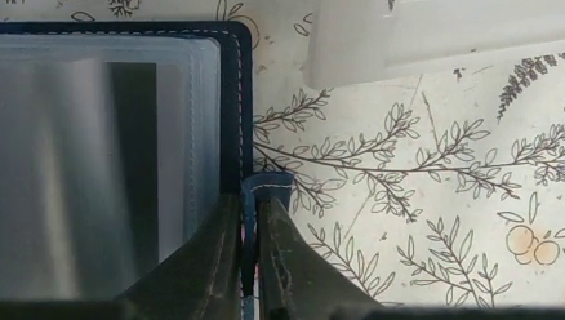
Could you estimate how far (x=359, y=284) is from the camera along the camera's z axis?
6.67 inches

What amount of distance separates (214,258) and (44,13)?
0.083 m

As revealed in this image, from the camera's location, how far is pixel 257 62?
149mm

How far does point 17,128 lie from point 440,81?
0.113 meters

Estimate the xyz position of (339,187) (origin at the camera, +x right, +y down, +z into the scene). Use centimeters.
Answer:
(1.6, 0.8, 16.1)

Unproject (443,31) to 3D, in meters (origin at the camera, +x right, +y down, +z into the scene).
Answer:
(0.033, -0.026, 0.115)

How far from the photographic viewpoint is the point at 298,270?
94 mm

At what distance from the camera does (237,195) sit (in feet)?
0.486

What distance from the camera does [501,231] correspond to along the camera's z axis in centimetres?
17.3

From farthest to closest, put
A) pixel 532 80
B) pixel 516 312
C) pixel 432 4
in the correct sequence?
pixel 532 80 > pixel 432 4 > pixel 516 312

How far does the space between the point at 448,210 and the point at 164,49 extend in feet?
0.309

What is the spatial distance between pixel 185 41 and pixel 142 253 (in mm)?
57

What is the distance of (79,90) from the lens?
0.132m

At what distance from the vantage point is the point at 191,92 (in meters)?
0.139

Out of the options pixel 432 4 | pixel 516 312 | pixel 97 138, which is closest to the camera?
pixel 516 312

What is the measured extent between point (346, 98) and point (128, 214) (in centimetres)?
6.7

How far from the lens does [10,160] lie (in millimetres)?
134

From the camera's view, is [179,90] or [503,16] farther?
[179,90]

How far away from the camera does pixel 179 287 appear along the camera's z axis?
86 mm

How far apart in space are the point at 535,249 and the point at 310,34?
0.318 ft

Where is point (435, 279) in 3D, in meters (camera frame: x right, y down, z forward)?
(0.046, 0.036, 0.173)

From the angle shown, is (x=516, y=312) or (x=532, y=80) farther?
(x=532, y=80)

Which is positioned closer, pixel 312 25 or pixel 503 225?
pixel 312 25
